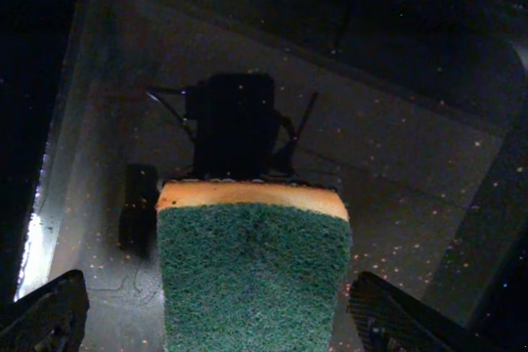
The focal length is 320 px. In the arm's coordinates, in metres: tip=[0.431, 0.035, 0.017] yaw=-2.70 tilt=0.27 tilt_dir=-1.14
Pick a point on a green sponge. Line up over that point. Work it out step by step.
Green sponge: at (254, 257)
Going straight down, the gripper lands at: (215, 289)
Offset right in the picture ~ 0.010 m
Offset up in the picture ~ 0.013 m
Picture right, in the arm's axes = (cos(yaw), sin(yaw)) = (cos(-2.70), sin(-2.70)) = (-0.904, -0.427)
Picture up, in the arm's axes = (-sin(yaw), cos(yaw)) = (0.427, -0.904)
Move = offset right * picture right + offset up * picture up = 0.010 * (-0.904, -0.427) + 0.013 * (0.427, -0.904) = (-0.003, -0.016) m
Goal = tip + move = (0.431, 0.035) + (-0.003, -0.016) = (0.428, 0.019) m
Length of the move = sqrt((-0.003)**2 + (-0.016)**2) = 0.016 m
Lined up before moving (within 0.02 m)? 0.016 < 0.02, so yes
